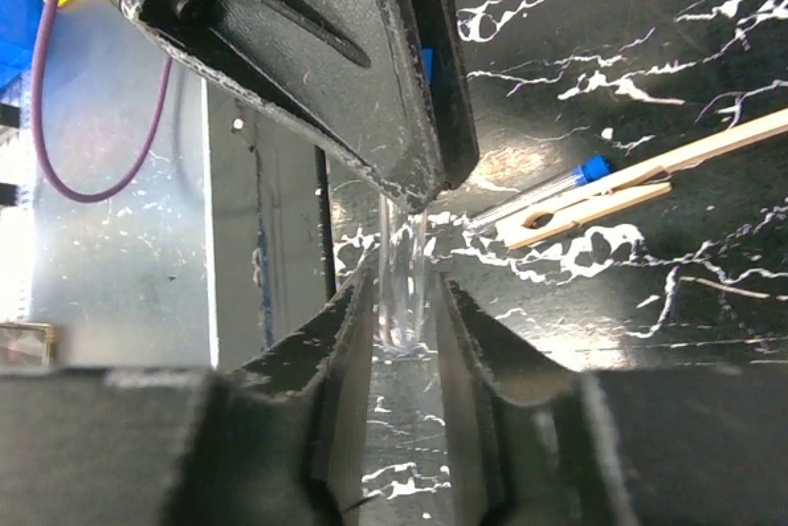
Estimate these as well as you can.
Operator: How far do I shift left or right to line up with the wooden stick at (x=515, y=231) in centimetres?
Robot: About 6 cm to the right.
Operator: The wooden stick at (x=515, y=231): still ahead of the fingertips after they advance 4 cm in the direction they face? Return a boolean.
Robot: true
